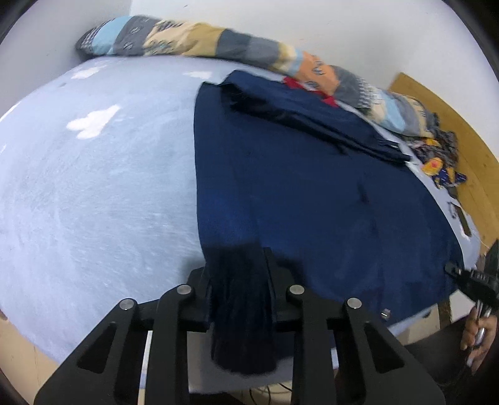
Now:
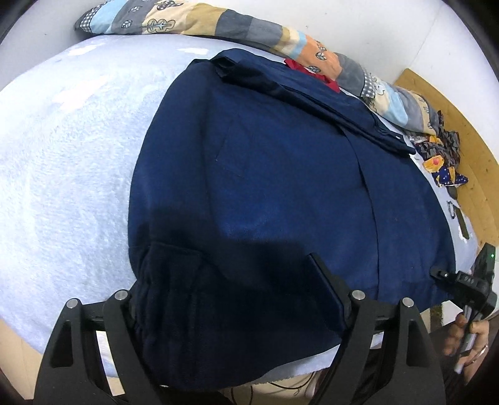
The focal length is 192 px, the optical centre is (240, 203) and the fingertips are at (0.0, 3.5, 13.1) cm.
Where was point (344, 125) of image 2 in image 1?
[344, 142]
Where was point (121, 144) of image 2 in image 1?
[150, 179]
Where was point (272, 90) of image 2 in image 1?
[277, 116]
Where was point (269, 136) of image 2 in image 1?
[275, 160]
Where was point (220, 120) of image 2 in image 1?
[236, 150]
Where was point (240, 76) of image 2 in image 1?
[248, 105]
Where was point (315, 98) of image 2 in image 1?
[316, 119]
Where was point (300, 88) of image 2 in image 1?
[301, 109]
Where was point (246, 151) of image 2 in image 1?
[260, 179]
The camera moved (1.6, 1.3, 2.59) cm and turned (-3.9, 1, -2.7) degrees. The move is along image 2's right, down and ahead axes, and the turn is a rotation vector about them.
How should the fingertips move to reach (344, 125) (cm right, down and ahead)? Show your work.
Same point in image 1: (344, 142)
Lens distortion: too large to triangulate
Depth ≈ 25.7 cm
Right of the camera ≈ 16.8 cm
Down from the camera ≈ -12.6 cm
Offset = (right, down, depth) - fingertips = (16.8, -12.6, 25.7) - (0.0, 3.5, 13.1) = (16.8, -16.1, 12.6) cm
Between the fingers? no
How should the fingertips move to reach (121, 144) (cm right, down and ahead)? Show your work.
Same point in image 1: (150, 179)
Lens distortion: too large to triangulate
Depth ≈ 13.9 cm
Right of the camera ≈ -10.3 cm
Down from the camera ≈ -5.1 cm
Offset = (right, down, depth) - fingertips = (-10.3, -5.1, 13.9) - (0.0, 3.5, 13.1) = (-10.3, -8.6, 0.8) cm
Between the fingers? no
